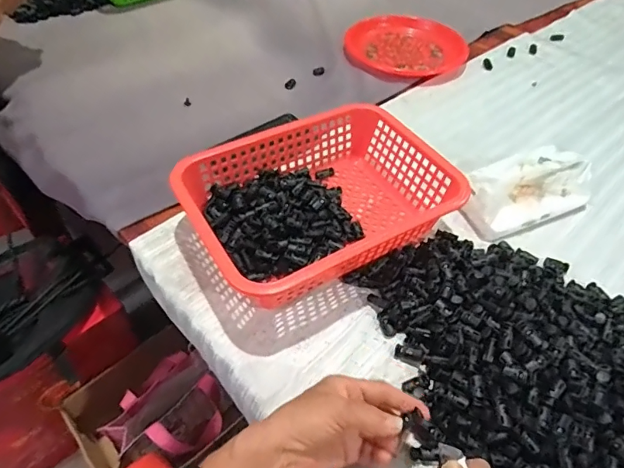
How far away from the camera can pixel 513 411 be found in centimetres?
39.3

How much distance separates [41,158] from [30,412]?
393mm

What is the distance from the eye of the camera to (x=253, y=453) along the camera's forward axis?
341 millimetres

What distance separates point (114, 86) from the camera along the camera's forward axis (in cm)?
72.6

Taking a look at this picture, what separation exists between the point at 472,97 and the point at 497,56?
0.485 ft

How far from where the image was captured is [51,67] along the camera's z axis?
75.5 centimetres

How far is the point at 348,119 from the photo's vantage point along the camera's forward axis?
2.031ft

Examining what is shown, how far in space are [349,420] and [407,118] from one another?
51.3 centimetres

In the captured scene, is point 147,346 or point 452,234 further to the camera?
point 147,346

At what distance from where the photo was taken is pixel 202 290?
509 millimetres

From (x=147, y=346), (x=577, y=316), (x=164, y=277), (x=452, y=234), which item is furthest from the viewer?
(x=147, y=346)

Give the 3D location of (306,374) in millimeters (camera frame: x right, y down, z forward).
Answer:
(-5, 138, 455)

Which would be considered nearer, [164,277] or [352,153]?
[164,277]

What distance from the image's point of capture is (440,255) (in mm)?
524

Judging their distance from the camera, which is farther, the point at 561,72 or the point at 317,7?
the point at 317,7

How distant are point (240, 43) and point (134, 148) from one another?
1.031 ft

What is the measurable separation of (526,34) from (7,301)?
1.039m

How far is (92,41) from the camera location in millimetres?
790

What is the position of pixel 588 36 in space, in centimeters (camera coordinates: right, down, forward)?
(56.2, -40.3, 94.2)

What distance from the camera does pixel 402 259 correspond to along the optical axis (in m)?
0.526

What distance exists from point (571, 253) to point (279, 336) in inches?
14.53

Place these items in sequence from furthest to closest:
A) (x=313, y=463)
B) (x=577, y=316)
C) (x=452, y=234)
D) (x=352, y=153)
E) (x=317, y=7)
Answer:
(x=317, y=7) → (x=352, y=153) → (x=452, y=234) → (x=577, y=316) → (x=313, y=463)

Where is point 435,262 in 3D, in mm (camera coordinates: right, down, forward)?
(137, 32, 514)
